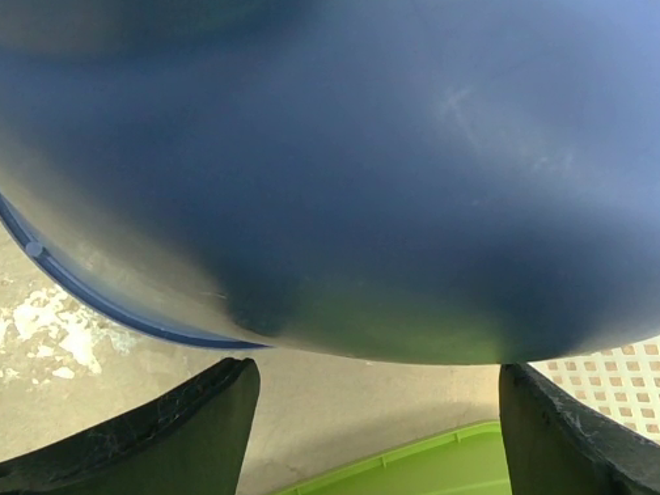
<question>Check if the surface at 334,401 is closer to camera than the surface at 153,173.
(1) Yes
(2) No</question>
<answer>2</answer>
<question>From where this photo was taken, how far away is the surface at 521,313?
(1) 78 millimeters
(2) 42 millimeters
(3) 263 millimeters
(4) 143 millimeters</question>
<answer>1</answer>
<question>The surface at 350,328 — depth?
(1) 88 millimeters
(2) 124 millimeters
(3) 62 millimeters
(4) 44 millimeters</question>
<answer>1</answer>
